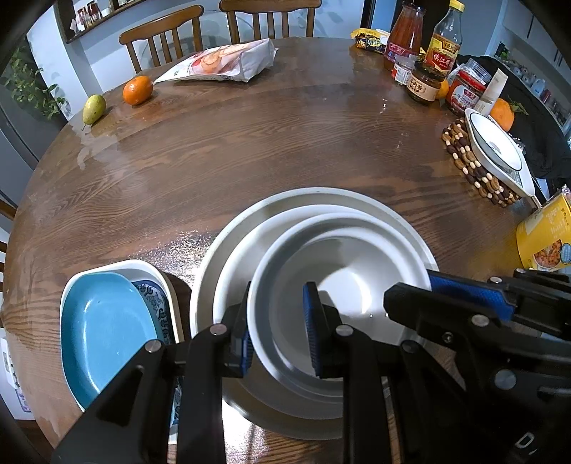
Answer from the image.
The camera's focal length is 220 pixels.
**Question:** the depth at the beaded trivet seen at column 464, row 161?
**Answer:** About 21.5 centimeters.

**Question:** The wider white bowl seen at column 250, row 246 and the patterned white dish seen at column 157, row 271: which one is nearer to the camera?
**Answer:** The wider white bowl.

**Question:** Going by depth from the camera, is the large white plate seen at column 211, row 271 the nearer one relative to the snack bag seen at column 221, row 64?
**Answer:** Yes.

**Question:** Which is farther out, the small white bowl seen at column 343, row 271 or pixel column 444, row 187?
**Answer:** Pixel column 444, row 187.

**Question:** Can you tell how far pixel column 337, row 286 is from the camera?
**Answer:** About 13.3 centimeters.

